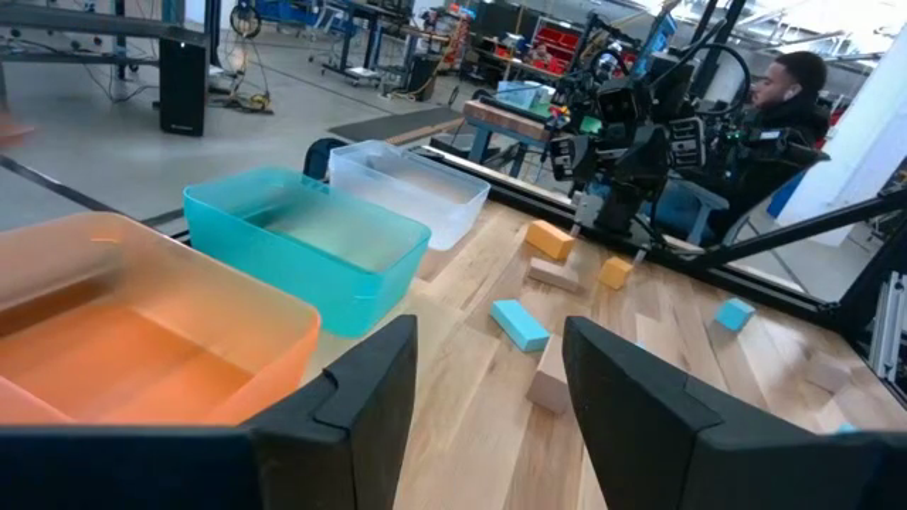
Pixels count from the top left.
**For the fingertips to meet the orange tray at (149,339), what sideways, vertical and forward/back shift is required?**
left 219 millimeters, down 100 millimeters, forward 173 millimeters

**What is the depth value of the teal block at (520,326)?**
428 millimeters

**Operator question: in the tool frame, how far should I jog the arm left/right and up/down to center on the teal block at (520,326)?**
right 48 millimeters, down 149 millimeters

